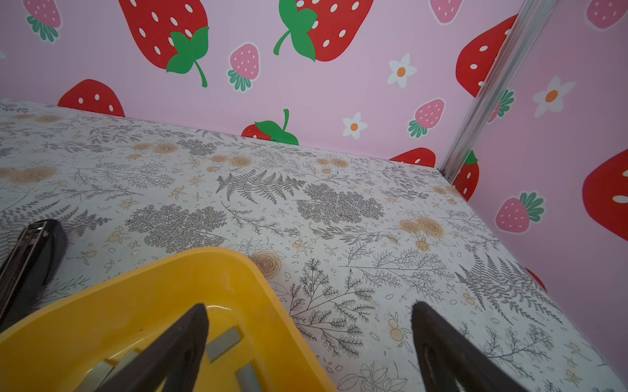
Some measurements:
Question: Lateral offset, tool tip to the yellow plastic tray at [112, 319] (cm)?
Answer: 14.6 cm to the left.

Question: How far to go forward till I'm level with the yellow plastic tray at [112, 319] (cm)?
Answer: 4.5 cm.

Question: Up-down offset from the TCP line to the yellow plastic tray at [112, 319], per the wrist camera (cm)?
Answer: 6.6 cm down.

